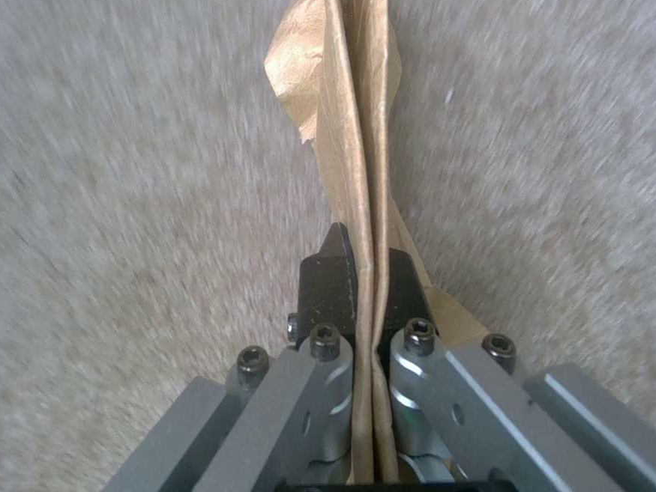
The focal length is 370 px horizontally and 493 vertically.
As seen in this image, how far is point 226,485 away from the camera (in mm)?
58

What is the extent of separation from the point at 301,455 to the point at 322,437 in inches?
0.48

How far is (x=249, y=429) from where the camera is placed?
0.066 meters

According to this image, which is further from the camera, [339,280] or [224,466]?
[339,280]

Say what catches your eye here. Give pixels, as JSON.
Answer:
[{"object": "brown scrap", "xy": [350, 120]}]

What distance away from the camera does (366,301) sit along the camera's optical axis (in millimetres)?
103

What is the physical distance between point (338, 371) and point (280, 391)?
0.018 meters

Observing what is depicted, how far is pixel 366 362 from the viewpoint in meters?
0.097

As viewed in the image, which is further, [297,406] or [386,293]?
[386,293]

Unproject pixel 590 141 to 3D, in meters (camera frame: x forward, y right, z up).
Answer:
(0.192, 0.137, 0.041)

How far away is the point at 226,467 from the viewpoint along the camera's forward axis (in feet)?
0.197

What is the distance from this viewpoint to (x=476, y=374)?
74mm

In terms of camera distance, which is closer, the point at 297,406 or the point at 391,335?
the point at 297,406

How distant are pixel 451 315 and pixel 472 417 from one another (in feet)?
0.166

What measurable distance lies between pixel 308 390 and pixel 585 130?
19.2 centimetres

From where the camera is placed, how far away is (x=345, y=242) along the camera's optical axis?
12.5 centimetres

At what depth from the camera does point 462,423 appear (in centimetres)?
7.6

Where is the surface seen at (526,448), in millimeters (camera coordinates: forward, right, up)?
(61, 33, -25)
